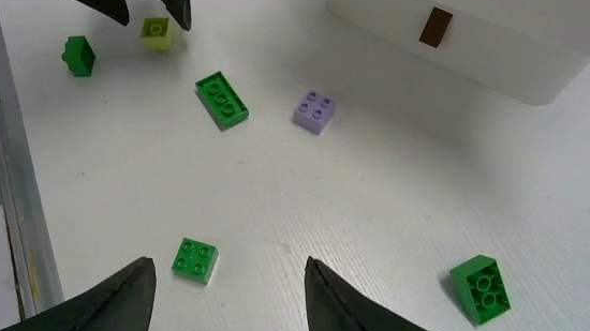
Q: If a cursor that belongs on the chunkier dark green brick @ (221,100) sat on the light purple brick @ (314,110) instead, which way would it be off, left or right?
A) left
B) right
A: B
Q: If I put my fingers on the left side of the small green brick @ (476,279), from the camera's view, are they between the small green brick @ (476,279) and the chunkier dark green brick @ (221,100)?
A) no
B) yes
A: B
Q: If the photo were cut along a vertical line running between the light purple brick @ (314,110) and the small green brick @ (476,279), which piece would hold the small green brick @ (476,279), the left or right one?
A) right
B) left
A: A
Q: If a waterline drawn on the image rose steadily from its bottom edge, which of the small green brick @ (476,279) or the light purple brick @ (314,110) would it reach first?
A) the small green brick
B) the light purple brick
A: A
